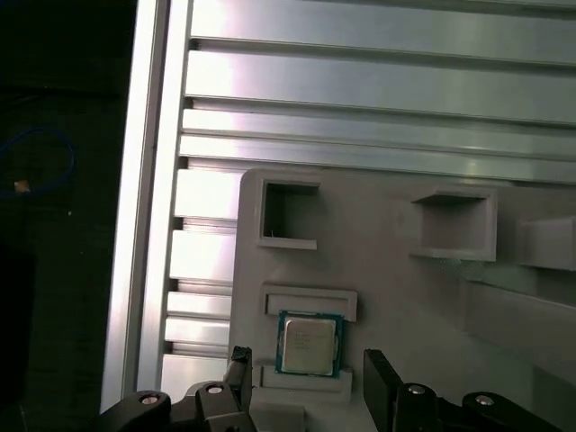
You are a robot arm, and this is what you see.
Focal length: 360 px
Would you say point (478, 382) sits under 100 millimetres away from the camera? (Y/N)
N.
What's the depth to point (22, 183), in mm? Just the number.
1096
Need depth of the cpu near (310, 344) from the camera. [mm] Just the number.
207
